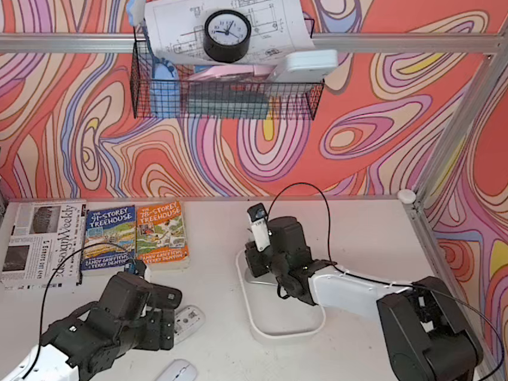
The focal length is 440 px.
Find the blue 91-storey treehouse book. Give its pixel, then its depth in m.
(117, 225), 1.136 m
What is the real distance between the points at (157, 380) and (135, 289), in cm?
35.0
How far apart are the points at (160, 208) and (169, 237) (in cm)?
10.2
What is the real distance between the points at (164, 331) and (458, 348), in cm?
41.9
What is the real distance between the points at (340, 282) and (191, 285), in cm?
44.2
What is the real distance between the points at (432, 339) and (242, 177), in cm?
76.3
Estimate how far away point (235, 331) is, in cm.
97.3
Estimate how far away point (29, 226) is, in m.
1.11
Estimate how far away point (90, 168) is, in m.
1.18
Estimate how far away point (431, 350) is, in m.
0.54
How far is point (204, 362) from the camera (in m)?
0.92
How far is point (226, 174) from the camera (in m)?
1.21
